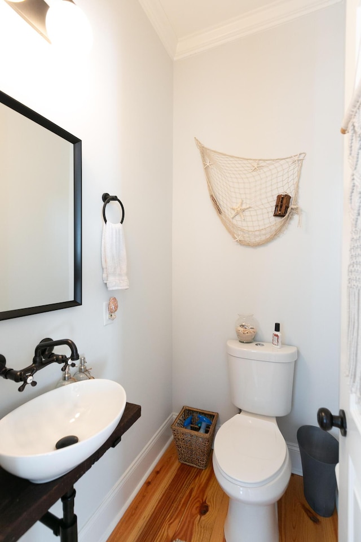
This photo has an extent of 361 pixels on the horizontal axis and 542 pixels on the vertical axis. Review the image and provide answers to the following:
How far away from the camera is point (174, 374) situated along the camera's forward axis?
1960 mm

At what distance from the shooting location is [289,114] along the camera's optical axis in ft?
5.24

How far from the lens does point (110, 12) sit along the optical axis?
48.8 inches

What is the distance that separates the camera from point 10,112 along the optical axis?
798 millimetres

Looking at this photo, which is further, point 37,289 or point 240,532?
point 240,532

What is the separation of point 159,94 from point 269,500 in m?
2.33

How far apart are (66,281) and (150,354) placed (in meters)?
0.84

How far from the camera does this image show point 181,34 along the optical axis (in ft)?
5.89

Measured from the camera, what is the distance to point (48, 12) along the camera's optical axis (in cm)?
86

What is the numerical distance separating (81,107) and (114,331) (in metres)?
1.04

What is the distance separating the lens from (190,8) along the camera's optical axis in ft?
5.27

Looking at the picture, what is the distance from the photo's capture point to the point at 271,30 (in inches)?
64.6

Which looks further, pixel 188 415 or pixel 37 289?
pixel 188 415

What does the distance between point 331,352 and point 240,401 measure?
0.63 meters

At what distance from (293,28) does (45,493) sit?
252 centimetres

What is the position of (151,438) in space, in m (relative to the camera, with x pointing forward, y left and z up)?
(1.66, 0.19, -1.12)

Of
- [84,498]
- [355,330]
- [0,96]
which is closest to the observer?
[355,330]

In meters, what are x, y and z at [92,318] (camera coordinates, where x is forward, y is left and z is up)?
(1.15, 0.41, -0.22)

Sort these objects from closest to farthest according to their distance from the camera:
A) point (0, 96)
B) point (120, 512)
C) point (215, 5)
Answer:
point (0, 96)
point (120, 512)
point (215, 5)

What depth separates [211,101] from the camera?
1.80 metres

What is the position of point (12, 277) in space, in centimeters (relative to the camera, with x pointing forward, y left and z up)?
(82, 55, -2)

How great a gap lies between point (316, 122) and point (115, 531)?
2.52m

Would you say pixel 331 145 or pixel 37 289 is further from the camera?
pixel 331 145
